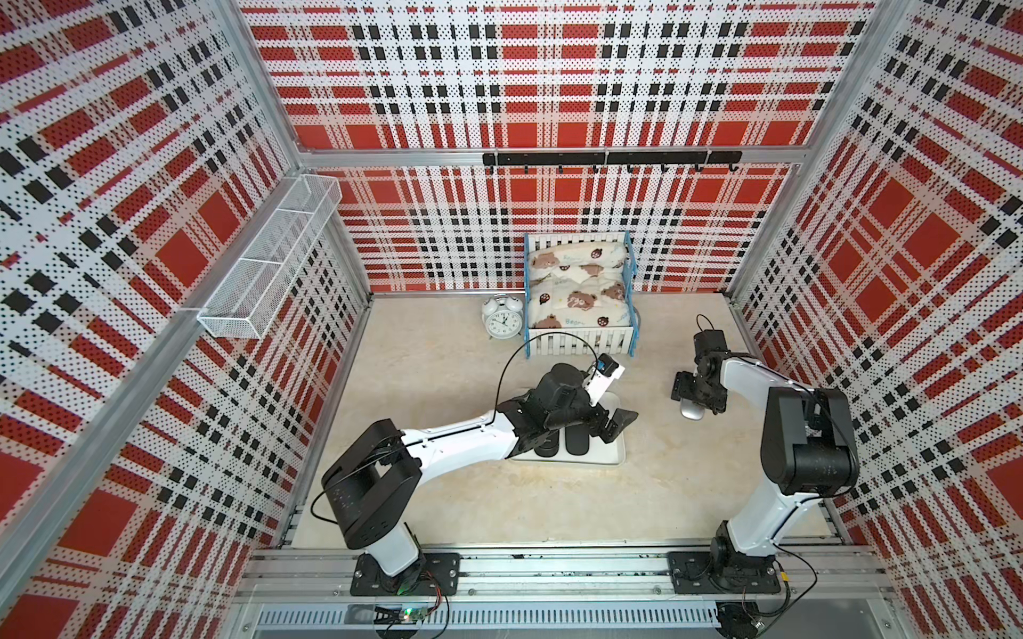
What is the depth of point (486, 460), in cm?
58.0
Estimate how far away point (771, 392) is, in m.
0.528
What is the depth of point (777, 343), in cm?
107.3
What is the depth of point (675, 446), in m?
0.923
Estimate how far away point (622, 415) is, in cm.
69.0
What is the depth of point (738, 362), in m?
0.679
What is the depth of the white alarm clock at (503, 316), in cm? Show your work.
Edge pixels: (503, 293), (503, 339)
True size ≈ 13.4 cm
Size in the image = 339 - 293 = 46 px
Focal length ≈ 390 px
Depth = focal length * true size / size in the image = 390 * 13.4 / 46 = 113.6 cm
